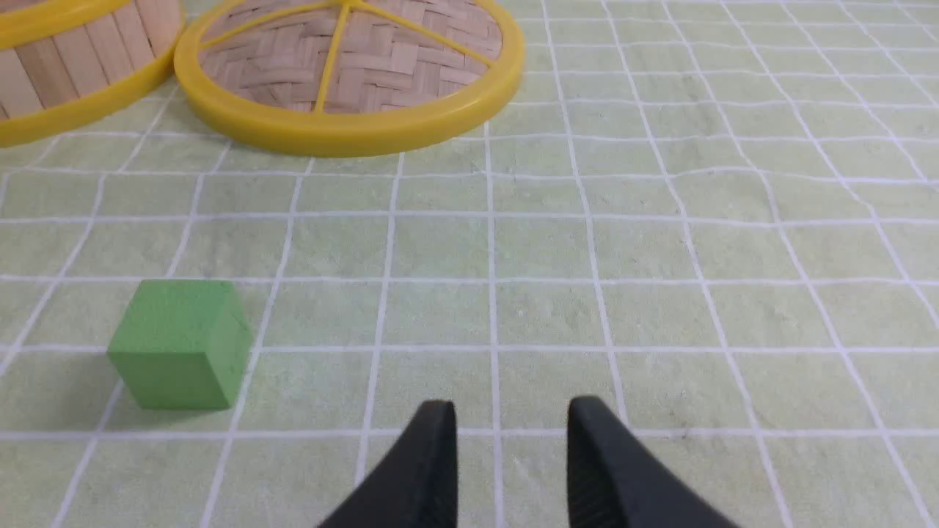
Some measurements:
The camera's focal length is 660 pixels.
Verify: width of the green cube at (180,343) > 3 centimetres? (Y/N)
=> Y
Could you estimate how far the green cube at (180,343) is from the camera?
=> 22.6 centimetres
